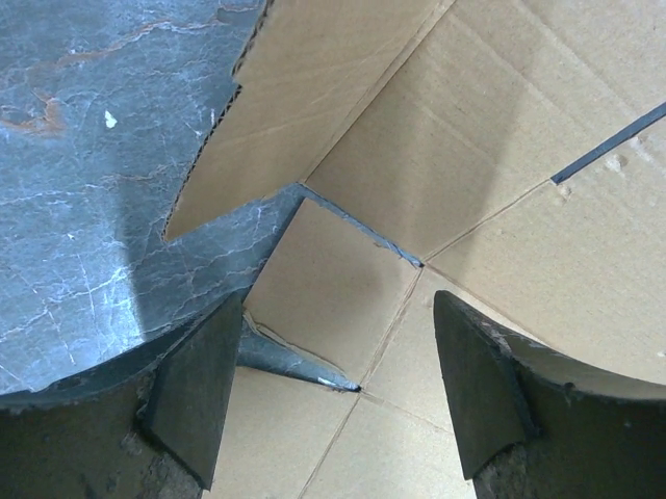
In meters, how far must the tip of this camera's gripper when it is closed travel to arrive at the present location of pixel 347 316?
0.019

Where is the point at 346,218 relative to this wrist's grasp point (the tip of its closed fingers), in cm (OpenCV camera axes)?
(0.5, -3.1, 1.2)

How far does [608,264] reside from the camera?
0.167 metres

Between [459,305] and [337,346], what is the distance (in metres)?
0.060

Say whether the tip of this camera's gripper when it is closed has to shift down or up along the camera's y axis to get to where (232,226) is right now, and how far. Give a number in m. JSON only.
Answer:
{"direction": "up", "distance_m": 0.028}

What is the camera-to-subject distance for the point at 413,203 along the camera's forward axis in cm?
16.0

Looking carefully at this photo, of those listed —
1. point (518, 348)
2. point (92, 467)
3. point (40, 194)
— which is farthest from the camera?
point (40, 194)

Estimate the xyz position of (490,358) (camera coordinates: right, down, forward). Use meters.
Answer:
(0.035, 0.025, 0.093)

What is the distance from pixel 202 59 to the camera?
140mm

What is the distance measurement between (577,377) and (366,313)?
0.100 metres

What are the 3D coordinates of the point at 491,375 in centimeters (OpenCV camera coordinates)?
(3.5, 2.9, 9.2)

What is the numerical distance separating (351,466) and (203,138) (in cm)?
14.7

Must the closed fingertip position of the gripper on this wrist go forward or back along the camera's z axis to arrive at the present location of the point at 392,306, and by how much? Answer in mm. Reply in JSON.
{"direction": "forward", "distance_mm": 20}

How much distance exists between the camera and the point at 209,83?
0.142m

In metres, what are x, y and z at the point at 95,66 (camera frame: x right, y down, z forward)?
(-0.080, -0.060, 0.131)

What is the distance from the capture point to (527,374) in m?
0.076

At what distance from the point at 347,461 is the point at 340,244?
9.4 cm

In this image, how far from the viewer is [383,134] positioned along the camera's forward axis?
5.76 inches

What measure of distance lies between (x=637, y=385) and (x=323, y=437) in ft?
0.425

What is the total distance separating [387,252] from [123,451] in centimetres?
11.8

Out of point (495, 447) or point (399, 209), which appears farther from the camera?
point (399, 209)

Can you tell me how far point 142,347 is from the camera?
0.096 m

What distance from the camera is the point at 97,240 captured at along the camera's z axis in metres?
0.137

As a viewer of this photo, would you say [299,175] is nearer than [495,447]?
No

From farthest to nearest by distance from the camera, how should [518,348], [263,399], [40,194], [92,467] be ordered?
[263,399] > [40,194] > [518,348] > [92,467]

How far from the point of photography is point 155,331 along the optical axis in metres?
0.146

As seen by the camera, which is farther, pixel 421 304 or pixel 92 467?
pixel 421 304
